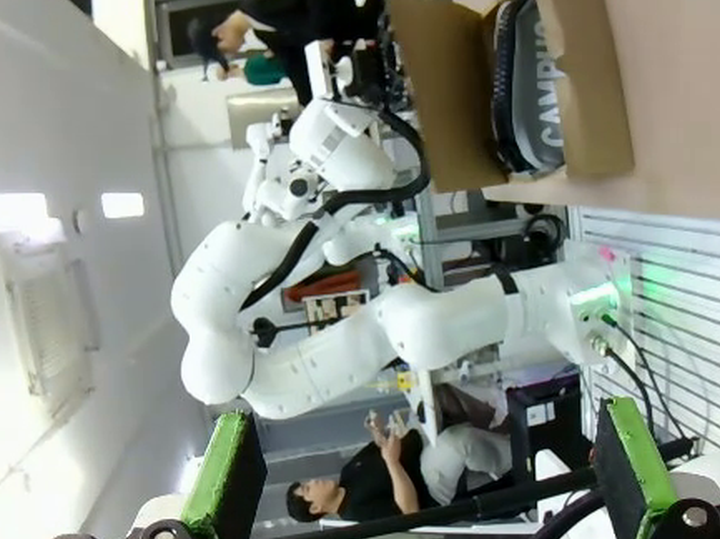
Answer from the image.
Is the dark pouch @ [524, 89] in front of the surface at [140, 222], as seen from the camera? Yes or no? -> yes
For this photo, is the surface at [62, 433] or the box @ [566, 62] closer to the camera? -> the box @ [566, 62]
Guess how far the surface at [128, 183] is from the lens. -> approx. 4.962 m
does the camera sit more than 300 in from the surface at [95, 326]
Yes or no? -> no
